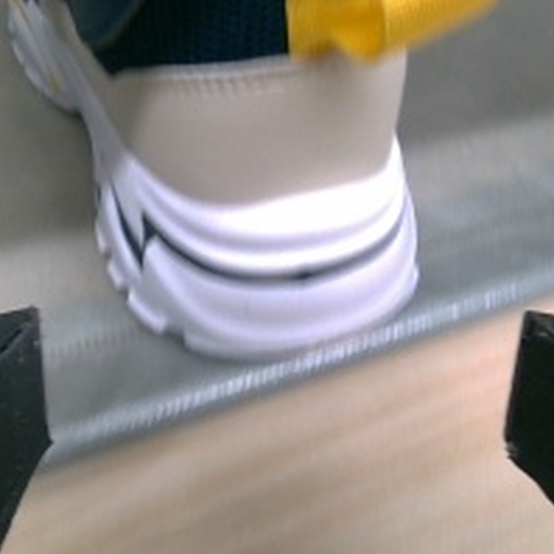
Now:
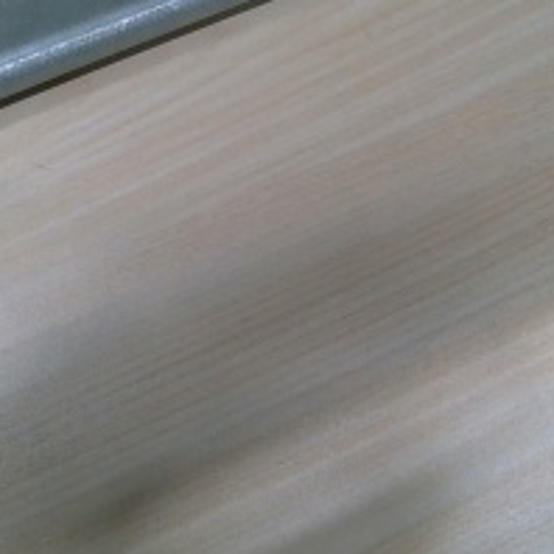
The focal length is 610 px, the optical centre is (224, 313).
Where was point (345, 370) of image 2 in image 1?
out of view
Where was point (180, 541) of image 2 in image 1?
out of view
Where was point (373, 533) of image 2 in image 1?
out of view
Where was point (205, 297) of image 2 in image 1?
out of view
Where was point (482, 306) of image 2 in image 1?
out of view
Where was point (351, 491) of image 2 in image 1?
out of view
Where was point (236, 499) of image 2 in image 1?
out of view
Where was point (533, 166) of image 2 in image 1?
out of view
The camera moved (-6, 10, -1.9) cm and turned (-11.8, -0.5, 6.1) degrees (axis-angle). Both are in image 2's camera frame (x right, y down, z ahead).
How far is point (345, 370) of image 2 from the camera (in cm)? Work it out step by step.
Same point in image 1: out of view, so can't triangulate
Depth ~ 13.1 cm
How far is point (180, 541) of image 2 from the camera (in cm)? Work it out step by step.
Same point in image 1: out of view, so can't triangulate
Depth ~ 11.9 cm
